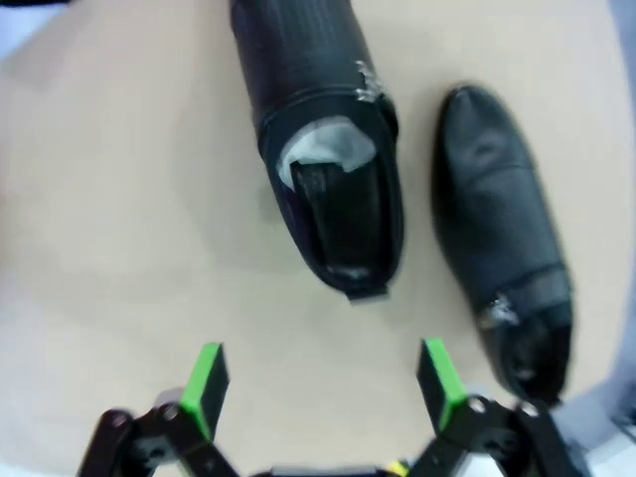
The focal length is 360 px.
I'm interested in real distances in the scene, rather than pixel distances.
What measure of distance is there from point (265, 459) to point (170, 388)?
6.14 inches

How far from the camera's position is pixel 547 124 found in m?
0.26

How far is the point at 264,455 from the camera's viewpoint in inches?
15.56

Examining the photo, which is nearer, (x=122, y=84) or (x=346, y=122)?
(x=346, y=122)

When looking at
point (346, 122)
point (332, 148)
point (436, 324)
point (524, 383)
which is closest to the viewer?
point (346, 122)

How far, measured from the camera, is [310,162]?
20.0cm

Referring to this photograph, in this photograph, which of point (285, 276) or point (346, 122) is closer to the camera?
point (346, 122)

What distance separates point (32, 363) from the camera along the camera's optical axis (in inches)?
13.85

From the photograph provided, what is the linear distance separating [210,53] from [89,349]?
0.33m

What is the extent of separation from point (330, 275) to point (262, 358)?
6.42 inches

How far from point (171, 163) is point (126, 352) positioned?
21.1cm

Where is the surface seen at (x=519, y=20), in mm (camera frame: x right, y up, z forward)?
(170, 190, 227)

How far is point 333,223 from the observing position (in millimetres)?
213

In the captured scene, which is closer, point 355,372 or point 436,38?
point 436,38

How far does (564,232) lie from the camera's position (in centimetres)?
29.5

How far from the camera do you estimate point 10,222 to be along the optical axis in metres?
0.28

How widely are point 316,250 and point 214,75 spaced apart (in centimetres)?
15.9

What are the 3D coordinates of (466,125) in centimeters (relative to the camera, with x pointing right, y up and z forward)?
(10.8, 8.7, 23.6)

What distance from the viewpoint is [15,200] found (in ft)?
0.90

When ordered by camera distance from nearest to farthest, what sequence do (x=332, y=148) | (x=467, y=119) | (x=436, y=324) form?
(x=332, y=148) → (x=467, y=119) → (x=436, y=324)

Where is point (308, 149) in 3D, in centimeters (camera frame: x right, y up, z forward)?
(-0.5, 5.2, 18.9)

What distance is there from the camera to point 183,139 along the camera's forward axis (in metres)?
0.27

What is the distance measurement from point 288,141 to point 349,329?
203 millimetres
